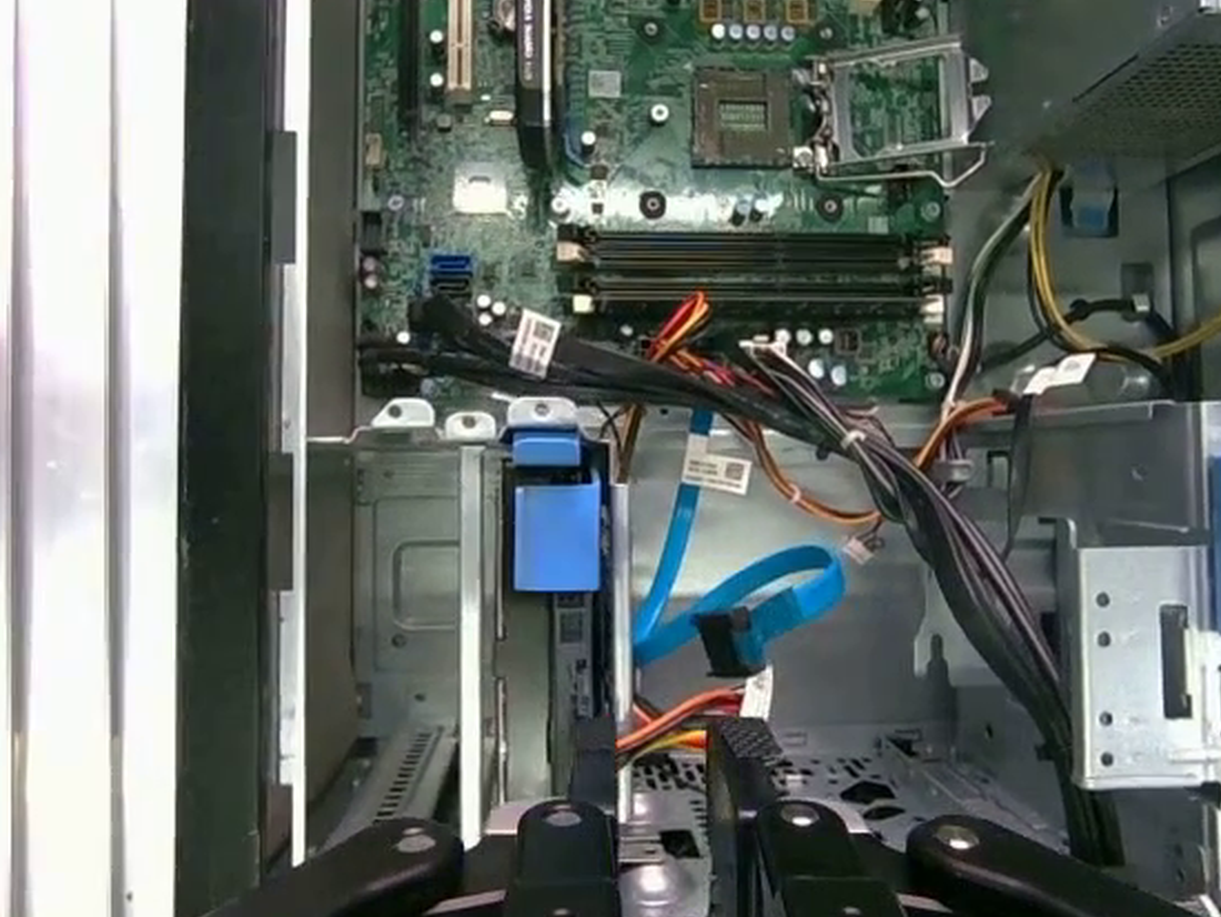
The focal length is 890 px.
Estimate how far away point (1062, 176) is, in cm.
36.1
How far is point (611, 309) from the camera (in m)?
0.35
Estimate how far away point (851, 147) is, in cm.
36.1
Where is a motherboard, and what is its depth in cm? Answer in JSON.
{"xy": [651, 89], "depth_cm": 36.6}
